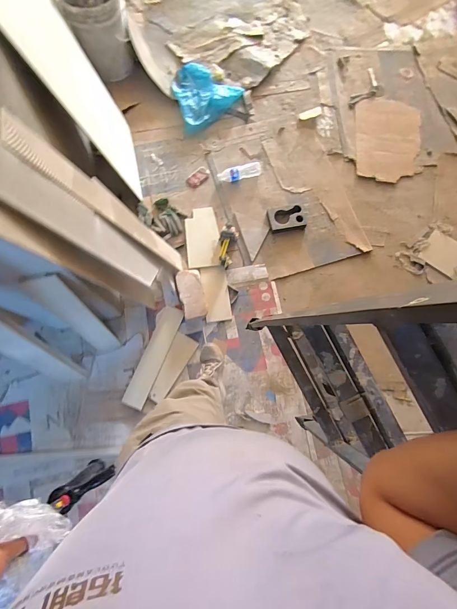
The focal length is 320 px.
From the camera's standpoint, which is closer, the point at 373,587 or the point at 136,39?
the point at 373,587

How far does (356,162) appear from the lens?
1795 mm

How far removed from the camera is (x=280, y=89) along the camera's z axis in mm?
1884

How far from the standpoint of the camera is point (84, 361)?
1.474 meters

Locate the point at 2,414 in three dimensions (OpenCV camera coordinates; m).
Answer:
(-0.985, 0.480, 1.412)

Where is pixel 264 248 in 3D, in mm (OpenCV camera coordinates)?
(176, -275, 1600)

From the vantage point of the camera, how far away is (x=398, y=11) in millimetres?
2005

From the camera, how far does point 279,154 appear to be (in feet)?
5.694

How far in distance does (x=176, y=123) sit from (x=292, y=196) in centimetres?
76.9

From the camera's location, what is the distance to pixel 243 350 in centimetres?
147.1

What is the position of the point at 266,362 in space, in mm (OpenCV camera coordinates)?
(174, 265, 1467)

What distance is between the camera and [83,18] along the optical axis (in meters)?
1.580

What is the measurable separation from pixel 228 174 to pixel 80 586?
1729 mm

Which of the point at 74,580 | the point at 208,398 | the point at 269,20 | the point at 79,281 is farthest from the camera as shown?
the point at 269,20

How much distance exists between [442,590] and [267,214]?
1.542 meters

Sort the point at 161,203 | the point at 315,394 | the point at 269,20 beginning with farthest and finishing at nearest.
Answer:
the point at 269,20
the point at 161,203
the point at 315,394

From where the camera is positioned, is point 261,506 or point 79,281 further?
point 79,281

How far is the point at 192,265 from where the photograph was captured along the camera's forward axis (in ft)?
5.219

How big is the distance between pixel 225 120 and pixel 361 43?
0.964 metres

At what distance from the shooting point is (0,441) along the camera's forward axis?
1.380 m

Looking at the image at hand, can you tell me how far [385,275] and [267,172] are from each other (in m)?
0.796

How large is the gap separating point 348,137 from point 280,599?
200.8 cm
